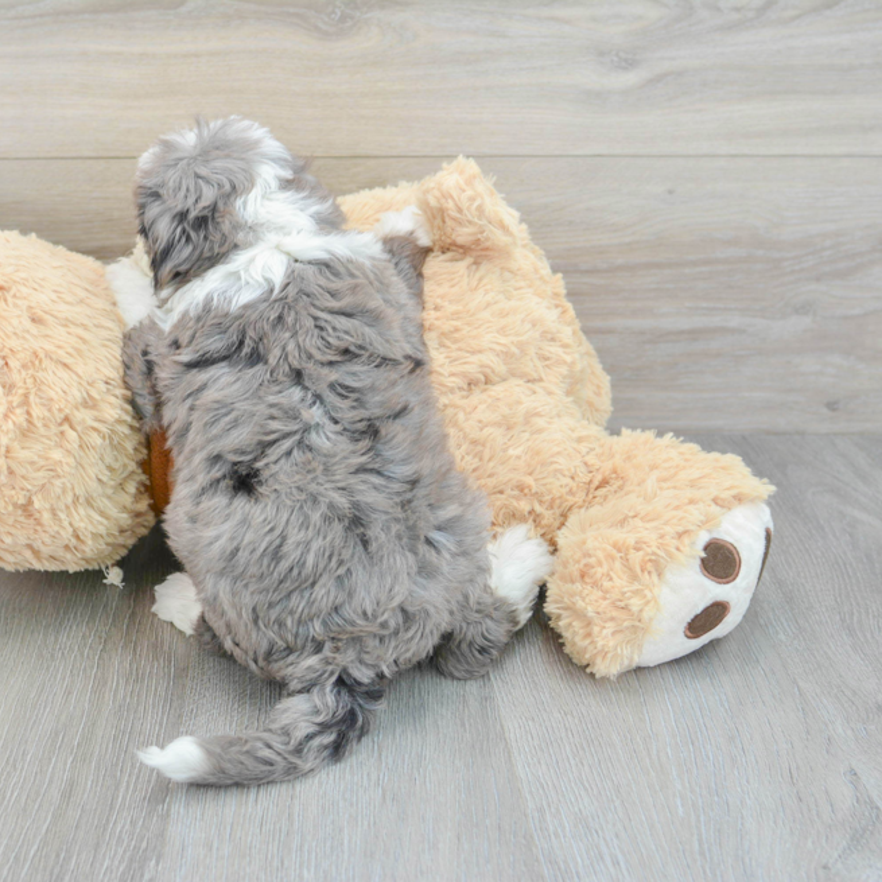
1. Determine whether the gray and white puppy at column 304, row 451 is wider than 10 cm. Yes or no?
Yes
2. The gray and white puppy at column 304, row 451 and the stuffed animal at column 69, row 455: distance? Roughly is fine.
Roughly 14 cm.
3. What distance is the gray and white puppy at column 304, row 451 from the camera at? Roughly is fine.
57 cm or so.
